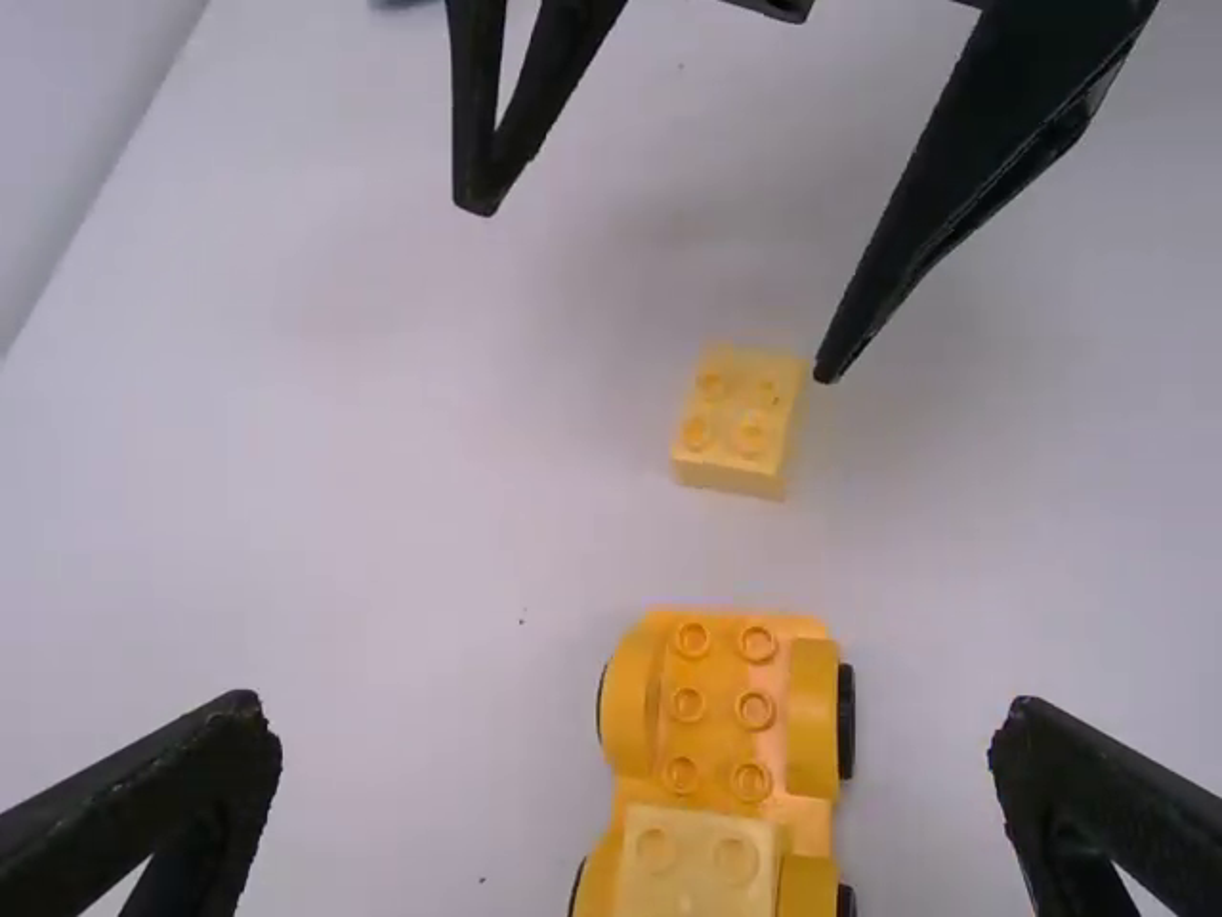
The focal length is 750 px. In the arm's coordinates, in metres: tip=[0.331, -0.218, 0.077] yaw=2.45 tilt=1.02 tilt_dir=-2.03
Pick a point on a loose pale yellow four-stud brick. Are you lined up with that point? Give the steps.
Loose pale yellow four-stud brick: pixel (736, 436)
Where the gripper would land if lowered vertically: (767, 801)
Offset right in the image ≈ 0.001 m
Offset up in the image ≈ 0.094 m
Image right, in the arm's axes = (cos(yaw), sin(yaw)) = (cos(2.45), sin(2.45)) = (-0.770, 0.638)
Image up, in the arm's axes = (-sin(yaw), cos(yaw)) = (-0.638, -0.770)
Move = offset right · image right + offset up · image up = 0.001 · (-0.770, 0.638) + 0.094 · (-0.638, -0.770) = (-0.061, -0.072) m
New position = tip + move = (0.331, -0.218) + (-0.061, -0.072) = (0.270, -0.290) m
Distance to move = √((-0.061)² + (-0.072)²) = 0.094 m
Lined up (within 0.02 m)? 0.094 ≥ 0.02, so no
